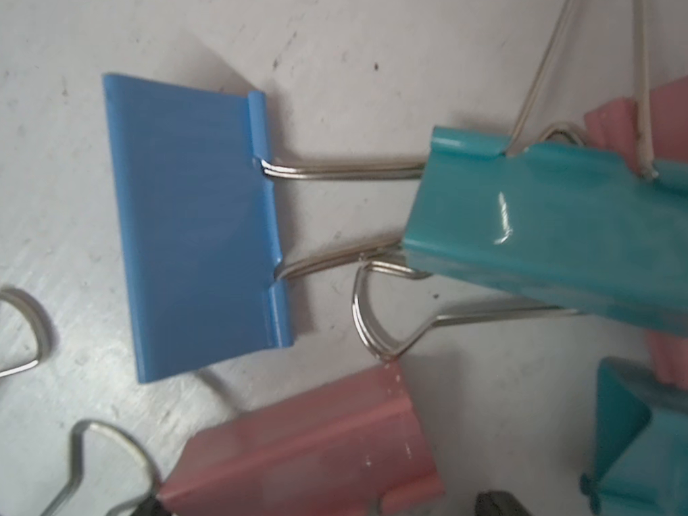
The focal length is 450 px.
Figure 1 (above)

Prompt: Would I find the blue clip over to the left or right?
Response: Left

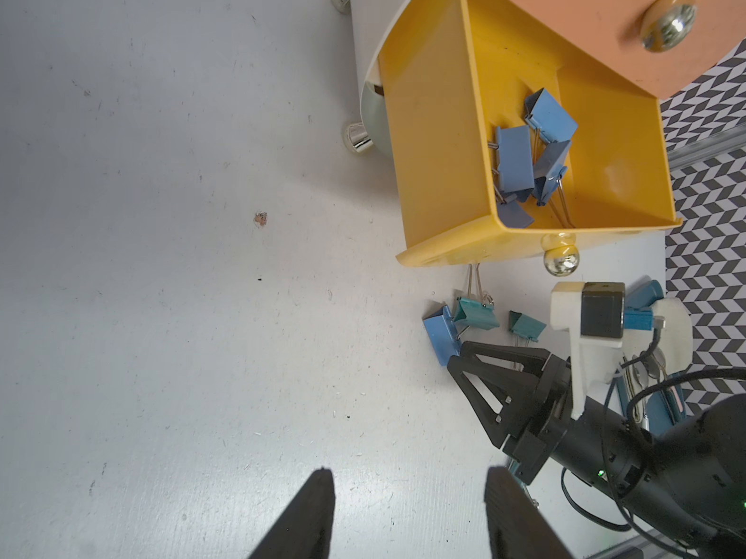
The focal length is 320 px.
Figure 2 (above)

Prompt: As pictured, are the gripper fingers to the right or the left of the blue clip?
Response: Left

